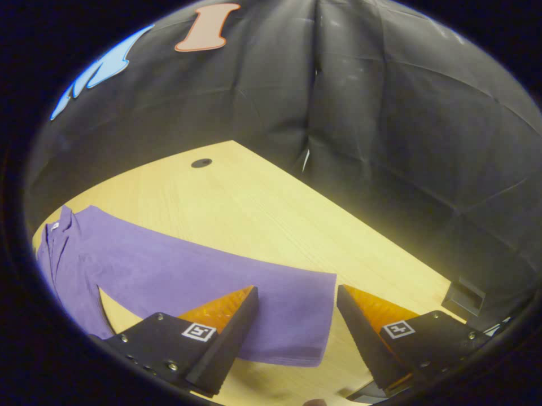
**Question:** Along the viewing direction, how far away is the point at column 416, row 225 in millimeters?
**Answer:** Roughly 354 mm.

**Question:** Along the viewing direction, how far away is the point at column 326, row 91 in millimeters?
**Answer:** Roughly 430 mm.

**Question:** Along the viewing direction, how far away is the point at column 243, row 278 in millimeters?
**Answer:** Roughly 168 mm.

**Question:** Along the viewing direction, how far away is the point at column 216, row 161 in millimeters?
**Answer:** Roughly 403 mm.

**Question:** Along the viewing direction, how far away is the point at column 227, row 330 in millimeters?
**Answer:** Roughly 73 mm.

